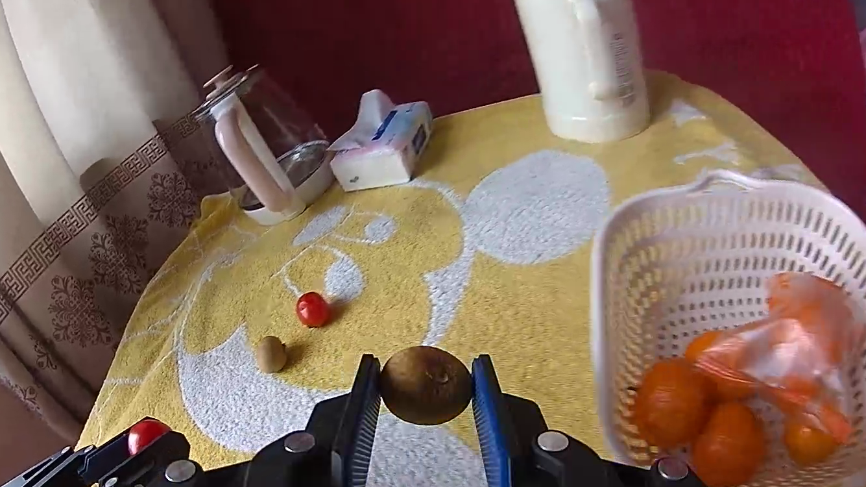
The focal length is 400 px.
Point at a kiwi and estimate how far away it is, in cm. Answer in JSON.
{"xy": [425, 386], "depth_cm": 11.8}
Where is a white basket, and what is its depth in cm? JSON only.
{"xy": [684, 262], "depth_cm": 19.6}
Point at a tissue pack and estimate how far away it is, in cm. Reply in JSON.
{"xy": [388, 160], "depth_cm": 42.7}
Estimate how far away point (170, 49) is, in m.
0.737
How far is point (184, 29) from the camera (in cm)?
78.4
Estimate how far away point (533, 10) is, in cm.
31.8
